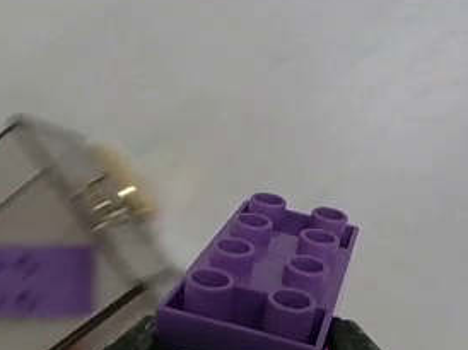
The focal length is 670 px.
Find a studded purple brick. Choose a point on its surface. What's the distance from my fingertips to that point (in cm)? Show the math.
Where the fingertips would meet: pixel (246, 331), depth ~ 14.9 cm
Studded purple brick: pixel (7, 279), depth ~ 29.4 cm
Forward = object depth - fingertip depth = 29.4 - 14.9 = 14.5 cm
Right of the fingertips ~ -11.1 cm
Down from the fingertips ~ -0.7 cm
Straight-line distance = sqrt(forward**2 + right**2 + down**2) = sqrt(14.5**2 + (-11.1)**2 + (-0.7)**2) = 18.3 cm
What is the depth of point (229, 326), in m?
0.124
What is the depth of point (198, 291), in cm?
12.6
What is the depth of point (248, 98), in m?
0.302
